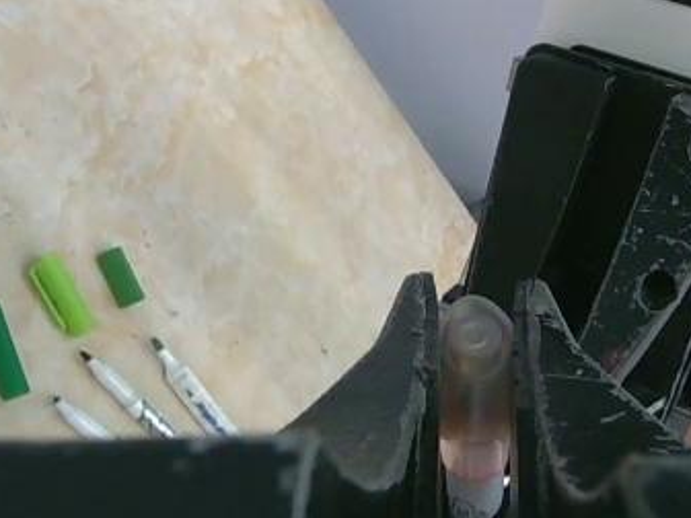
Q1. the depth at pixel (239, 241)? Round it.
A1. about 21 inches

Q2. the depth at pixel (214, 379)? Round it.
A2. about 18 inches

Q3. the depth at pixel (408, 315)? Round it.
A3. about 5 inches

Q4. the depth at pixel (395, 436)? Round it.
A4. about 3 inches

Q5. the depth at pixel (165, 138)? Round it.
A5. about 20 inches

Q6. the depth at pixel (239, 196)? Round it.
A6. about 21 inches

